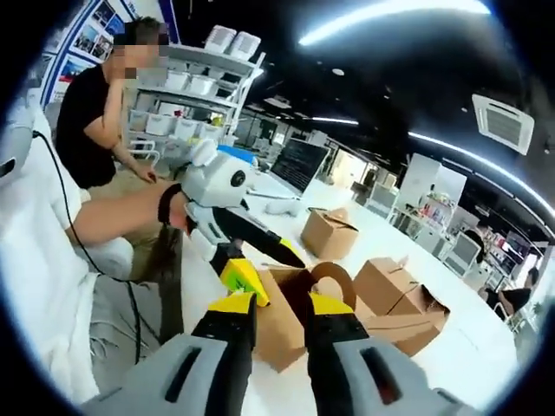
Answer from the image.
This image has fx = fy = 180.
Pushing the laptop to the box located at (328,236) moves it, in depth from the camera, closer
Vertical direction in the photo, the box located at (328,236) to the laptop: up.
